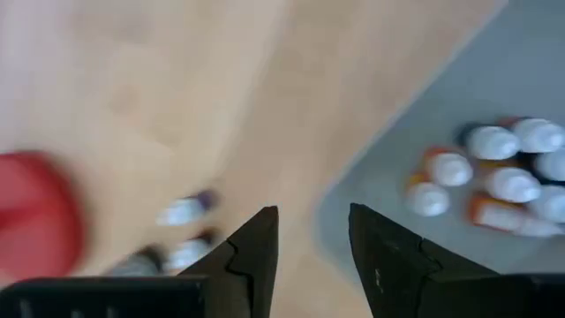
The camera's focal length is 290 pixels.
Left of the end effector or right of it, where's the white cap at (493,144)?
Right

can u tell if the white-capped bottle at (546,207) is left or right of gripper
Right

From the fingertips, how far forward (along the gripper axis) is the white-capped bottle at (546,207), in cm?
~5.0cm

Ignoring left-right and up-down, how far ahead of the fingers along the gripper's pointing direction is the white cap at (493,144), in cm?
~7.0cm

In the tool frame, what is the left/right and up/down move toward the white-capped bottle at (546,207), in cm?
14.2cm right / 2.6cm down

